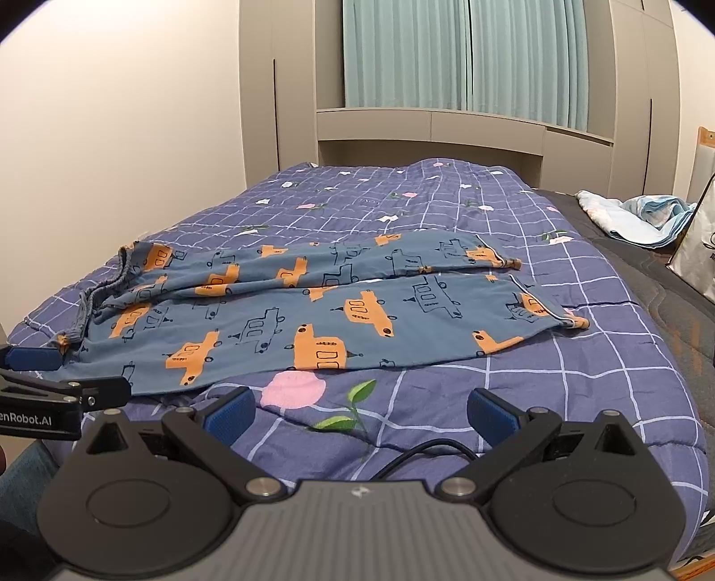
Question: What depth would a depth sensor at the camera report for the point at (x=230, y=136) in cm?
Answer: 181.7 cm.

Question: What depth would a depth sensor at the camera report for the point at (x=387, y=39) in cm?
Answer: 177.6 cm.

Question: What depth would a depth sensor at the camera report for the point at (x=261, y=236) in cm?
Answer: 59.7 cm.

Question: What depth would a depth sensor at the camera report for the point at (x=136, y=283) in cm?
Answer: 42.9 cm.

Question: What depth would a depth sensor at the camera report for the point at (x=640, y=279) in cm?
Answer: 50.3 cm.

